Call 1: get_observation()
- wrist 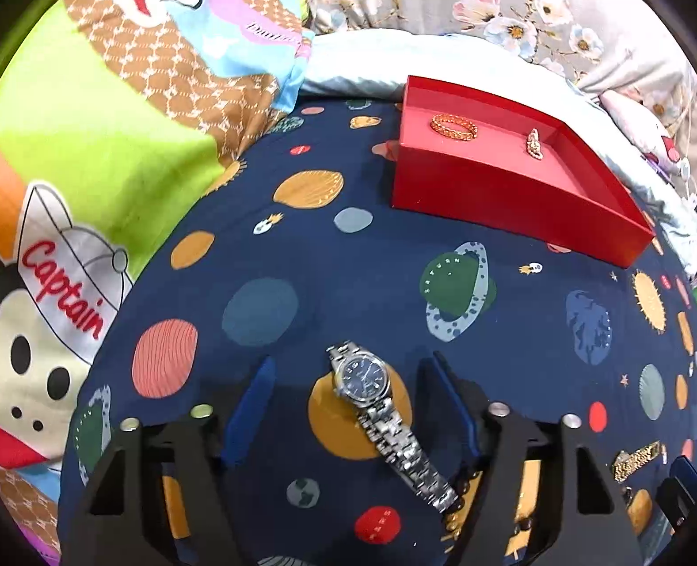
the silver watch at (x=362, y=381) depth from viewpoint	4.4 in.
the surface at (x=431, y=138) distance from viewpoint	9.9 in.
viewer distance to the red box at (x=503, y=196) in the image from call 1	5.8 in.
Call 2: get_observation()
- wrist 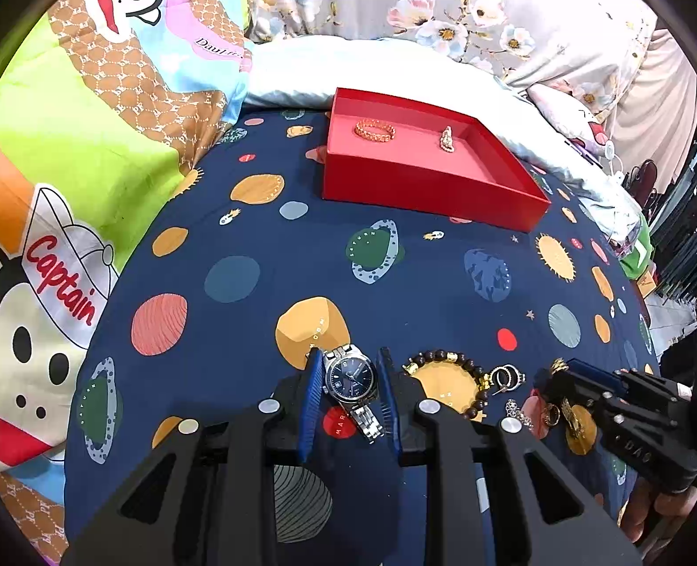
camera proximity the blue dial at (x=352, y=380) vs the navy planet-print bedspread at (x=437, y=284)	The blue dial.
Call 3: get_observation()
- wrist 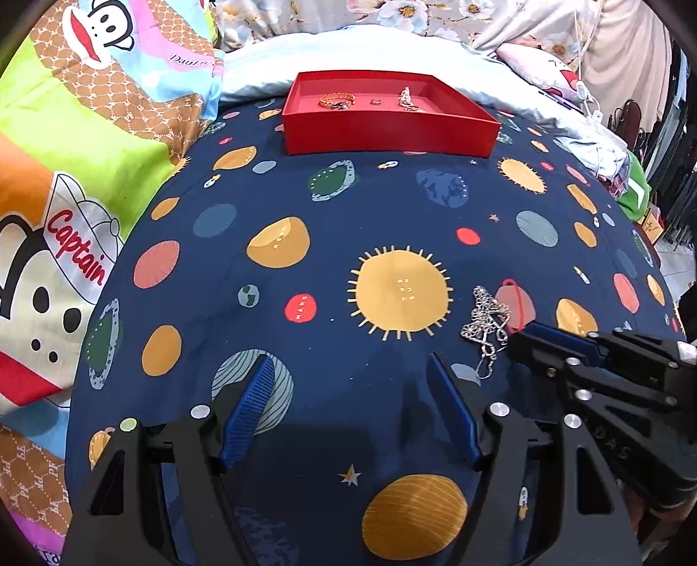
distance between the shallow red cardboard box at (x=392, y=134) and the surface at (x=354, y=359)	9.0 in.
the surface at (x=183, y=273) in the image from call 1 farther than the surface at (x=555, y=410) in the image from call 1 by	2.0 in.
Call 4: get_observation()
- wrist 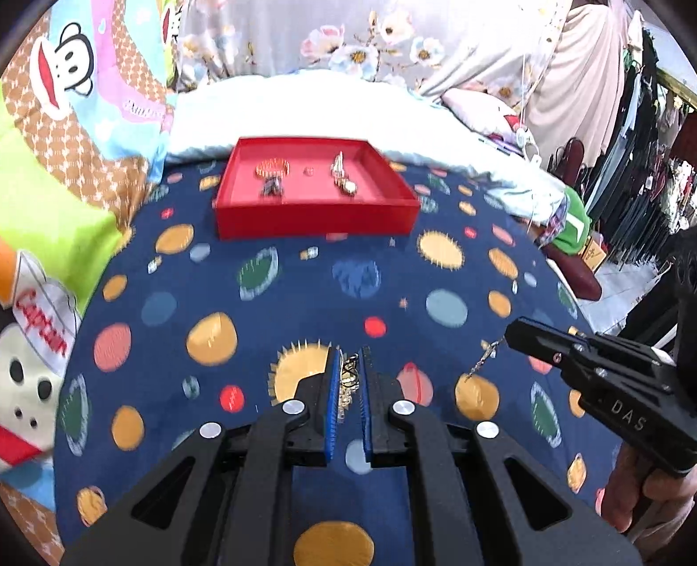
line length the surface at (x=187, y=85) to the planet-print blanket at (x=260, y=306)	47.4 in.
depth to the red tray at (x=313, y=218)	11.7 in.
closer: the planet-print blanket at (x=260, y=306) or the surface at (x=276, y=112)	The planet-print blanket at (x=260, y=306).
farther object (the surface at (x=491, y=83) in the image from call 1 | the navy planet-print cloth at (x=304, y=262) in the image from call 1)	The surface at (x=491, y=83) in the image from call 1.
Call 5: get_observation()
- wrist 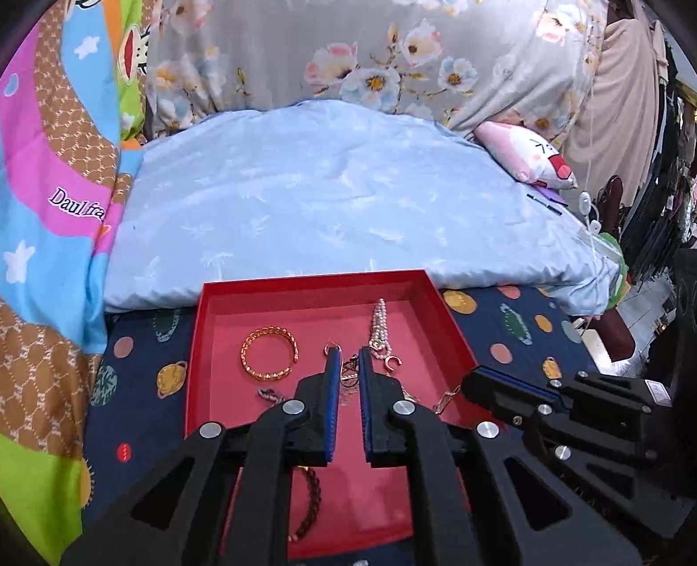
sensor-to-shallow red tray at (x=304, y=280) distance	10.6 in.
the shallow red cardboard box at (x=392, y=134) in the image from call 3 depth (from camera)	9.9 in.
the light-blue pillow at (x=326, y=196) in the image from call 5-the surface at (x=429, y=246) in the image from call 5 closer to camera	The surface at (x=429, y=246) in the image from call 5.
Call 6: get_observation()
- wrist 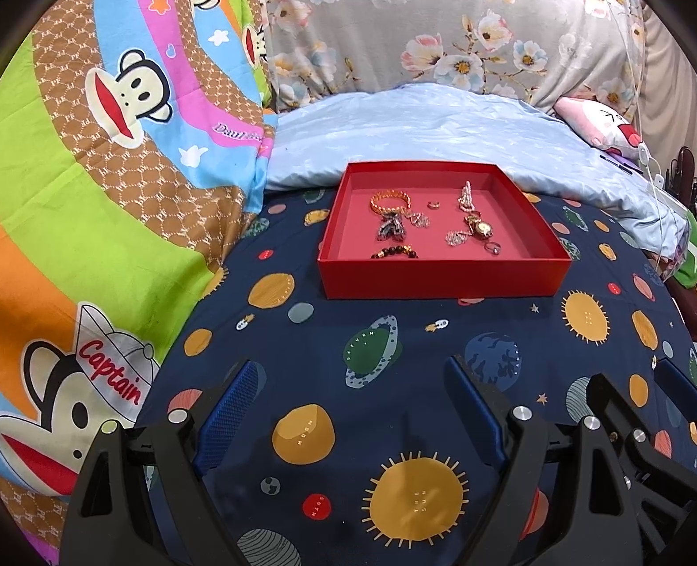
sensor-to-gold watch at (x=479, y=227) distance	11.7 in.
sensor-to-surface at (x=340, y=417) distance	7.0 in.
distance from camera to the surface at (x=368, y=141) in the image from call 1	9.5 in.
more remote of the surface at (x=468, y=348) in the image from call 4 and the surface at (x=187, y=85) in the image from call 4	The surface at (x=187, y=85) in the image from call 4.
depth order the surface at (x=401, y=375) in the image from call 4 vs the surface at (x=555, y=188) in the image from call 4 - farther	The surface at (x=555, y=188) in the image from call 4.
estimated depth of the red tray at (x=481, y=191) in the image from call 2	8.8 in.
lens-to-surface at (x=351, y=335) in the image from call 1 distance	5.1 in.
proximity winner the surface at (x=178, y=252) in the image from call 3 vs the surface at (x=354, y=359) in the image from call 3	The surface at (x=354, y=359) in the image from call 3.
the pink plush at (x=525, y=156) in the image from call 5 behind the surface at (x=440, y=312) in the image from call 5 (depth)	18.4 in.
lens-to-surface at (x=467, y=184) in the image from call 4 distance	21.4 in.
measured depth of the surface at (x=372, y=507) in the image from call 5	6.3 in.
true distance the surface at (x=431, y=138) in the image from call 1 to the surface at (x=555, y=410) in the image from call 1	10.6 in.
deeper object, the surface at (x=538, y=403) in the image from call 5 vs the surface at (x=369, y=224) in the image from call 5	The surface at (x=369, y=224) in the image from call 5.
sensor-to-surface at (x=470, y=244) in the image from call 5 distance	15.2 in.
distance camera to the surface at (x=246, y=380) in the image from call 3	3.8 in.
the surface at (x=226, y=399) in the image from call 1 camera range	3.0 in.
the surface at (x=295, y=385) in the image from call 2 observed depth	3.5 in.
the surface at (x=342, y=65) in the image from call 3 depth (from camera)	16.7 in.
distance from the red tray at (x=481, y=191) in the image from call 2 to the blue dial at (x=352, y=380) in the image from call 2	8.1 in.
